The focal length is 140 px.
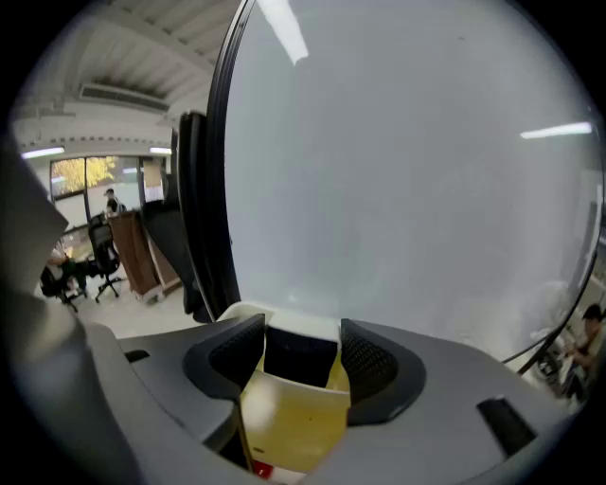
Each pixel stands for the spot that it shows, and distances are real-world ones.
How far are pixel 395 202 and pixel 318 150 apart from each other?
4.8 centimetres

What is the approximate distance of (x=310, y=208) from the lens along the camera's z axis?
7.8cm

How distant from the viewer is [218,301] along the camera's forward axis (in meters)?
0.126

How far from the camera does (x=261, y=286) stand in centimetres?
10.3

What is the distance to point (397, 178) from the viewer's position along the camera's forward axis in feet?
0.204

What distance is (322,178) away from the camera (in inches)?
2.82

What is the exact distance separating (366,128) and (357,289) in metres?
0.093

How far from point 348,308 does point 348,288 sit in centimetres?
1.8

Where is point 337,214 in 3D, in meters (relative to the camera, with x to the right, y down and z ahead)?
(0.018, -0.015, 0.076)

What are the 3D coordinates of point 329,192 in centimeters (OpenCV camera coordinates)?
(1.4, -2.6, 7.3)

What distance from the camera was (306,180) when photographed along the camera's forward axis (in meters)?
0.073

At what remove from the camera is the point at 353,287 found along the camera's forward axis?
8.8 centimetres

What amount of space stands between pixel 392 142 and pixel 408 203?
32 millimetres

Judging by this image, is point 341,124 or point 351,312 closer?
point 341,124

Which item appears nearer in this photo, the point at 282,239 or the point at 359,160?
the point at 359,160

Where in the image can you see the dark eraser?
[301, 359]

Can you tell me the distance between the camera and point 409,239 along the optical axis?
7.0 centimetres
